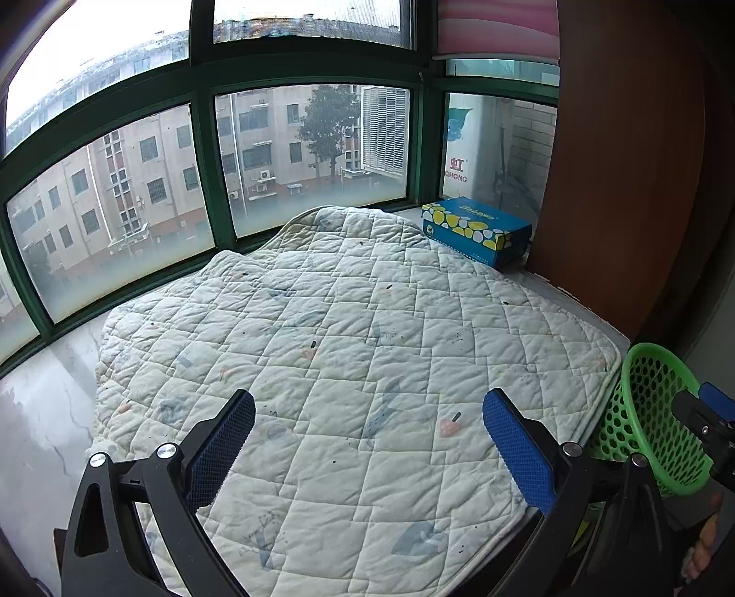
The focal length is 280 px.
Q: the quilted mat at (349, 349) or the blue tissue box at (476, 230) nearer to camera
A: The quilted mat.
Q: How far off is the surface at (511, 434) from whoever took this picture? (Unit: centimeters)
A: 8.5 cm.
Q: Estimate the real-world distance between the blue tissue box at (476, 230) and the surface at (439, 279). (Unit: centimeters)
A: 14.0 cm.
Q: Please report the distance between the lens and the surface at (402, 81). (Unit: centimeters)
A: 59.0 cm.
